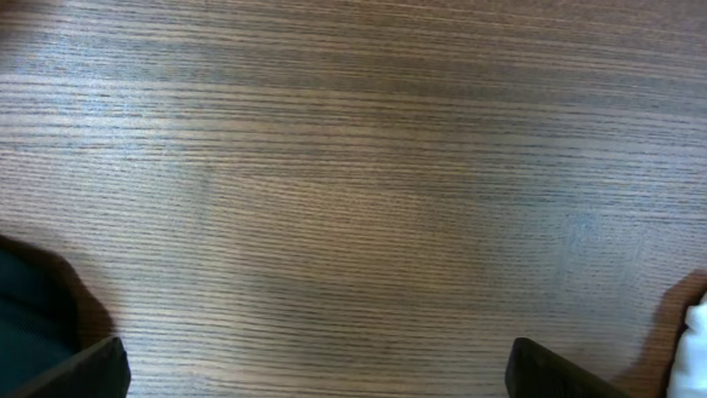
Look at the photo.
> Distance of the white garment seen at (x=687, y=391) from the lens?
The white garment has a depth from the camera of 0.20 m.
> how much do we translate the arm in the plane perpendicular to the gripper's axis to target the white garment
In the wrist camera view, aligning the jaws with the white garment takes a move of 0.18 m right and 0.09 m down.
